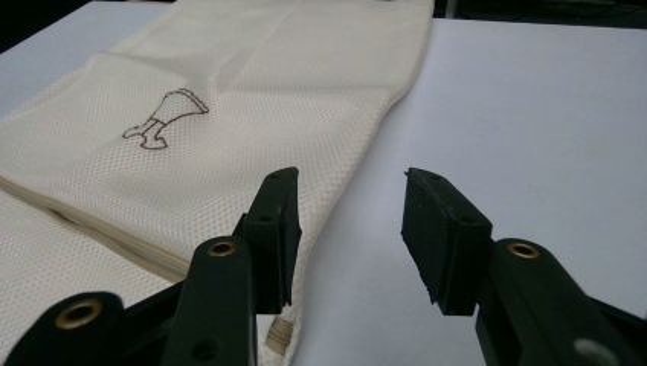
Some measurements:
more distant of the spot at pixel (34,176) / the spot at pixel (383,41): the spot at pixel (383,41)
the spot at pixel (434,163) distance from viewpoint: 10 inches
the spot at pixel (280,217) distance from the spot at pixel (286,93): 10 inches
depth of the spot at pixel (495,266): 3 inches
the spot at pixel (280,217) z distance from camera: 3 inches
camera-to-spot at pixel (286,93) distance: 12 inches
estimated 3D distance, the spot at pixel (383,41) to the spot at pixel (434,163): 7 inches
